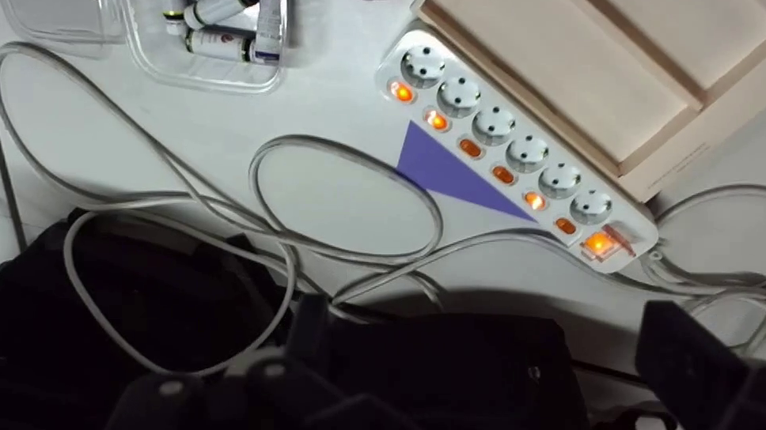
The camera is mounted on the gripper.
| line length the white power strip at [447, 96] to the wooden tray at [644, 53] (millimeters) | 171 |
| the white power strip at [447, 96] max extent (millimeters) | 307 |
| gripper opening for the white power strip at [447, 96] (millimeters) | 73 |
